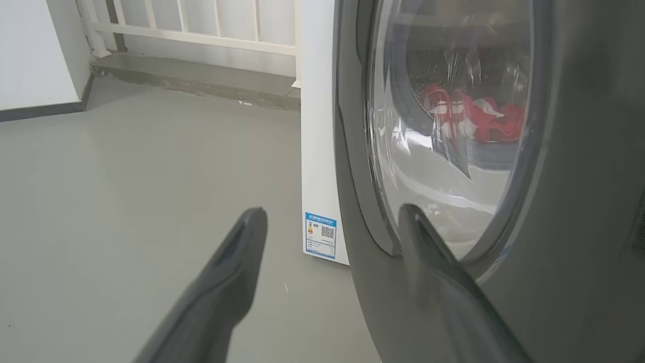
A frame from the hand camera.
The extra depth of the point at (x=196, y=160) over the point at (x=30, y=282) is 0.45 meters.
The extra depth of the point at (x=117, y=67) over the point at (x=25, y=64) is 0.44 meters.
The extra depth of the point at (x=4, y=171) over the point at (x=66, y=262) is 0.33 meters.
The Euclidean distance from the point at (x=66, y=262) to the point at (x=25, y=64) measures 1.04 meters.
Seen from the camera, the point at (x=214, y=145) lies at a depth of 1.28 meters.
